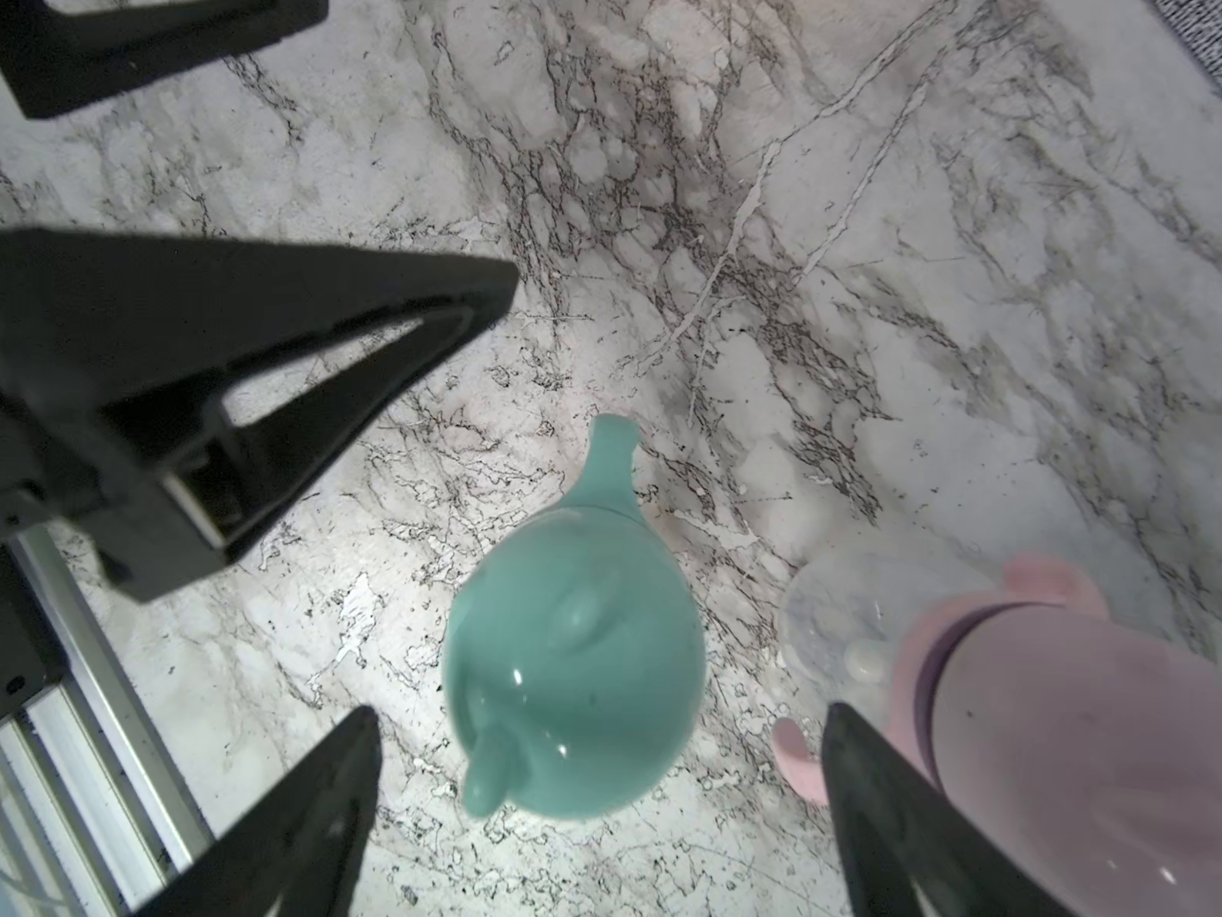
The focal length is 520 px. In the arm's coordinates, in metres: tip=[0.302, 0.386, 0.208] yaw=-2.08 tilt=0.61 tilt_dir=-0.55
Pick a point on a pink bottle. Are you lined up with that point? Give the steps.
Pink bottle: pixel (1138, 781)
Spot straight below the gripper: (595, 597)
Offset right in the image ≈ 0.112 m
Offset up in the image ≈ -0.011 m
Image right, in the arm's axes = (cos(yaw), sin(yaw)) = (cos(-2.08), sin(-2.08)) = (-0.487, -0.873)
Image up, in the arm's axes = (-sin(yaw), cos(yaw)) = (0.873, -0.487)
Move = offset right × image right + offset up × image up = 0.112 × (-0.487, -0.873) + (-0.011) × (0.873, -0.487) = (-0.064, -0.092) m
Goal = tip + move = (0.302, 0.386) + (-0.064, -0.092) = (0.238, 0.294) m
Distance to move = √((-0.064)² + (-0.092)²) = 0.112 m
Lined up (within 0.02 m)? 0.112 ≥ 0.02, so no
